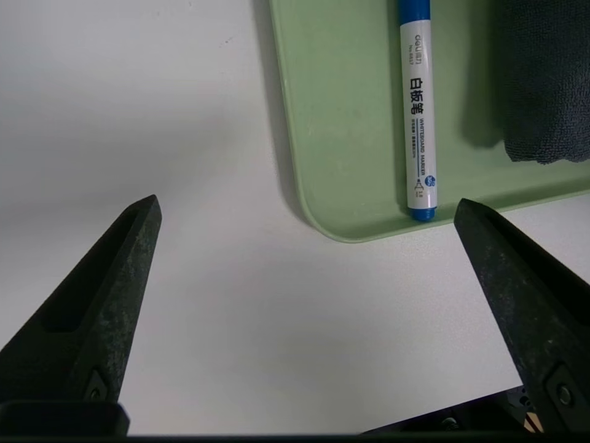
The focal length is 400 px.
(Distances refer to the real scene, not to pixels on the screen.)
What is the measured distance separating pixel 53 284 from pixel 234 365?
11.3 cm

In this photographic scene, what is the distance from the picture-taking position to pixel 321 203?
22.8 centimetres

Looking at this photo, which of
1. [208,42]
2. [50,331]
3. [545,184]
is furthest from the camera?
[545,184]

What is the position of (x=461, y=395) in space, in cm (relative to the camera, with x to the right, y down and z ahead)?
(11.8, 12.4, 28.6)

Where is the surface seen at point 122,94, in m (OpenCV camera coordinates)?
(-0.087, -0.064, 0.195)

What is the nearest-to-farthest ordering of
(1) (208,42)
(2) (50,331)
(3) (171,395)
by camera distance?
1. (2) (50,331)
2. (1) (208,42)
3. (3) (171,395)

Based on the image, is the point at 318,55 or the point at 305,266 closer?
the point at 318,55

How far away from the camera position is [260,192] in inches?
8.72

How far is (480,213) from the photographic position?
0.375ft

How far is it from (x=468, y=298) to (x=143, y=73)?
0.790 feet

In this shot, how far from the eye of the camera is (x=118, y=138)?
199 millimetres

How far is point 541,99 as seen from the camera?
0.668 ft

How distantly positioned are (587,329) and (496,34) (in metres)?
0.199

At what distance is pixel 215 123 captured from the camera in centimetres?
20.9

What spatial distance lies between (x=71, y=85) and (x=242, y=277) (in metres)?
0.133

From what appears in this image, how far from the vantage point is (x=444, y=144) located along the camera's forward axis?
239 mm

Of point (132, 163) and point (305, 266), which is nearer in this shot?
point (132, 163)

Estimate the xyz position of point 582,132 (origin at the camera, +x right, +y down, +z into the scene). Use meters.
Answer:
(0.143, -0.044, 0.202)

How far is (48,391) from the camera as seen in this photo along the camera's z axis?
61 mm

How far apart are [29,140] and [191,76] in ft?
0.284

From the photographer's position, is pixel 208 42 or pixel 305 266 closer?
pixel 208 42

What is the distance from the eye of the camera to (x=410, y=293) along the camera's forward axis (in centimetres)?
25.8

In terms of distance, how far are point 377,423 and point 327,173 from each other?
17.7 centimetres
